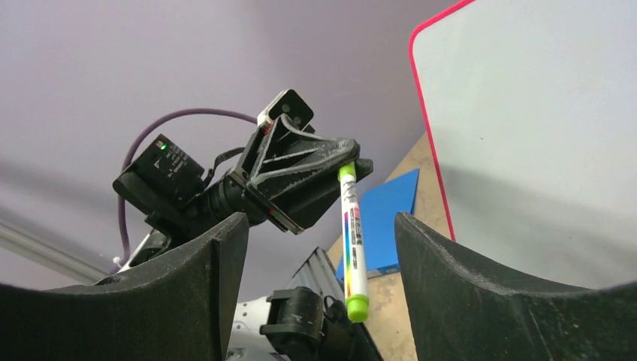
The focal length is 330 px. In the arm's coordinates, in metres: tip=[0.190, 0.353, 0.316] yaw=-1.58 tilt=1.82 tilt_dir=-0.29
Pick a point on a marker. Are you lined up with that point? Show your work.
Marker: pixel (357, 298)
Going straight down, the gripper lands at: (356, 245)
Offset right in the picture ~ -0.005 m
Offset up in the picture ~ -0.028 m
Picture right, in the arm's axes = (cos(yaw), sin(yaw)) = (cos(-1.58), sin(-1.58)) = (-0.009, -1.000)
Picture up, in the arm's axes = (-sin(yaw), cos(yaw)) = (1.000, -0.009)
Move = offset right * picture right + offset up * picture up = -0.005 * (-0.009, -1.000) + (-0.028) * (1.000, -0.009) = (-0.028, 0.005) m
Target = tip + move = (0.190, 0.353) + (-0.028, 0.005) = (0.162, 0.358) m
Distance to move = sqrt((-0.028)**2 + 0.005**2) = 0.028 m
Lined up (within 0.02 m)? 0.028 >= 0.02, so no
